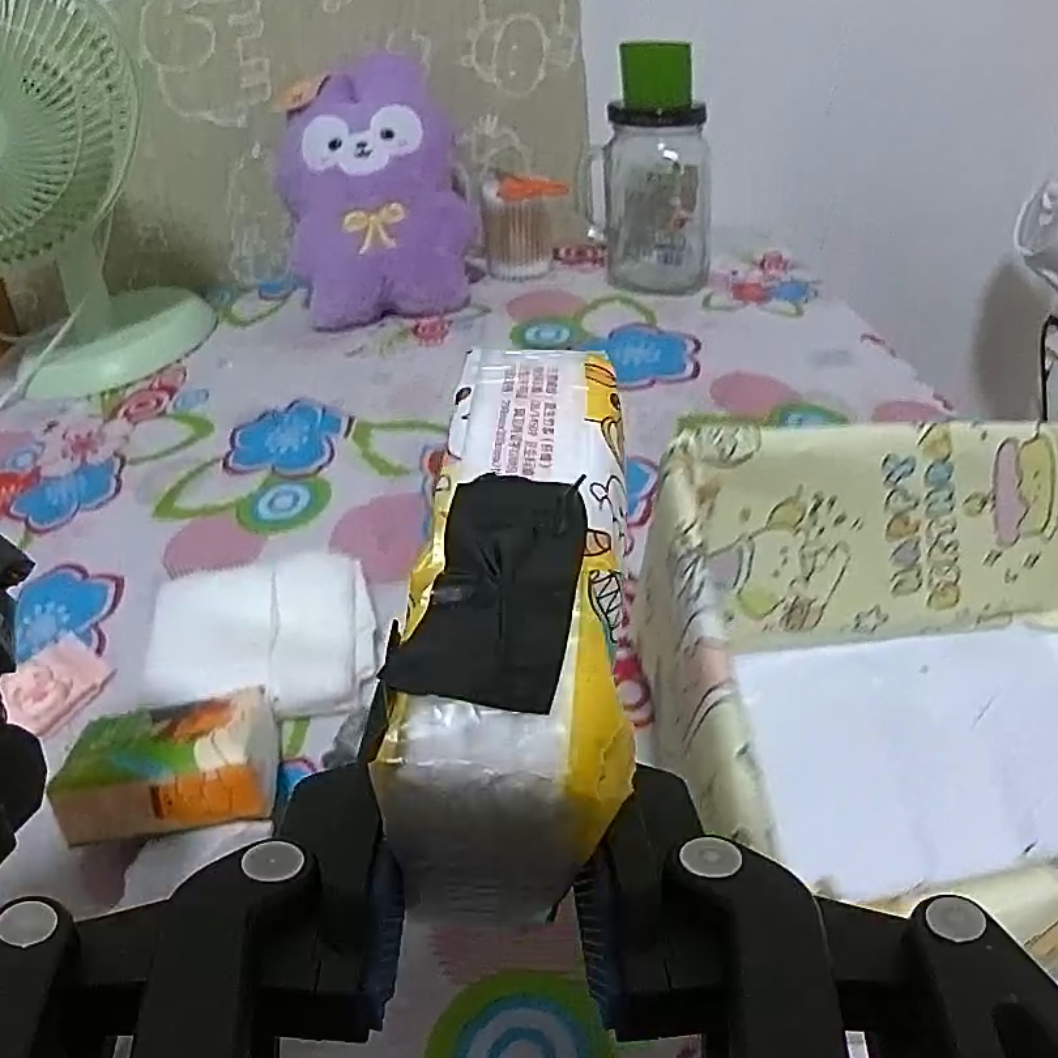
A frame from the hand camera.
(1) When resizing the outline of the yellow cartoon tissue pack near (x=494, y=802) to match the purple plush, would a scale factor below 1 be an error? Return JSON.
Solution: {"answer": "yes"}
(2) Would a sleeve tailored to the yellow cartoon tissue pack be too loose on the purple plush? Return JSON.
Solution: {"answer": "no"}
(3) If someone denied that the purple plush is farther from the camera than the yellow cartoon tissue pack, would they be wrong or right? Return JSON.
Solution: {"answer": "wrong"}
